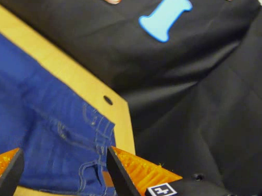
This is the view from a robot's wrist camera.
[request] Estimate how far from the lens the spot at pixel (12, 18) is. (Unit: centimetres)
[reply] 50.7cm
[request] how far away is the spot at pixel (137, 128) from the camera in this shot
(Unit: centimetres)
[reply] 102.6cm
[request] Between the spot at pixel (203, 96) and the spot at pixel (45, 40), which is further from where the shot was taken?
[reply] the spot at pixel (203, 96)
[request] How much is the distance from the spot at pixel (12, 18) to the spot at pixel (137, 128)? (Unit: centimetres)
[reply] 96.3cm
[request] In three-dimensional space, how far apart are the spot at pixel (115, 68) and the spot at pixel (45, 40)? (Unit: centimetres)
[reply] 36.0cm
[request] How far does the camera sit from the spot at pixel (115, 68)? (Unit: centimetres)
[reply] 78.3cm
